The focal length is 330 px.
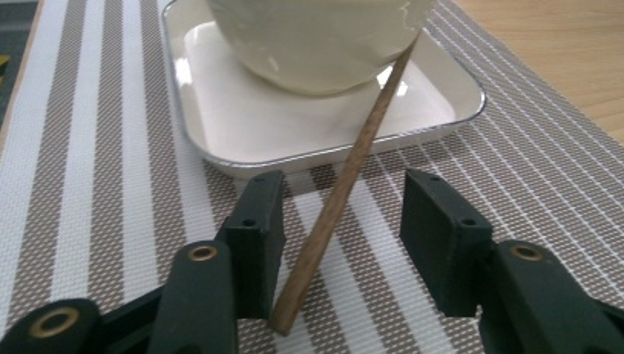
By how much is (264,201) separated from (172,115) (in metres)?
0.109

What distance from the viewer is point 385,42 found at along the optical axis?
143 mm

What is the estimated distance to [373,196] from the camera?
14.8cm

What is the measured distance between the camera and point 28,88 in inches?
6.66

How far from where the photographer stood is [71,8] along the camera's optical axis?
219mm

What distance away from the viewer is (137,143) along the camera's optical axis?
6.04 inches

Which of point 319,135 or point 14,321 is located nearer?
point 14,321

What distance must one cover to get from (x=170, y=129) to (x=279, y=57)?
6.4cm

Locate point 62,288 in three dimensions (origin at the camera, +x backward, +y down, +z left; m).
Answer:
(-0.112, 0.038, 0.085)

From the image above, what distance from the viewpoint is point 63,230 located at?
124 mm

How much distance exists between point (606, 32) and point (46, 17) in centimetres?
41.3

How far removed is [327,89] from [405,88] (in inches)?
2.13

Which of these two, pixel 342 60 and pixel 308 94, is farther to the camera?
pixel 308 94

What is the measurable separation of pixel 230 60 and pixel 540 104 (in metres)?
0.188

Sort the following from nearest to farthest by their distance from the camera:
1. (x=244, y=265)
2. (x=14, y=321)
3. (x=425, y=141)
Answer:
(x=244, y=265) → (x=14, y=321) → (x=425, y=141)

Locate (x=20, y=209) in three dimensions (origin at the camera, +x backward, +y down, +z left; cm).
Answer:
(-12.8, 1.3, 11.4)

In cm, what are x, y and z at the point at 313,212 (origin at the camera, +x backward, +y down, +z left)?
(-14.0, 1.5, -0.1)

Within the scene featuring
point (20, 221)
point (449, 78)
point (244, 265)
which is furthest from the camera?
point (449, 78)

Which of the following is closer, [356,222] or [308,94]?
[356,222]

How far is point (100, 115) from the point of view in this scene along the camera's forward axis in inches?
6.38

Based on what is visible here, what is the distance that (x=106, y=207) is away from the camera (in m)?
0.132

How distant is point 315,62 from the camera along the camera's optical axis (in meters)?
0.145
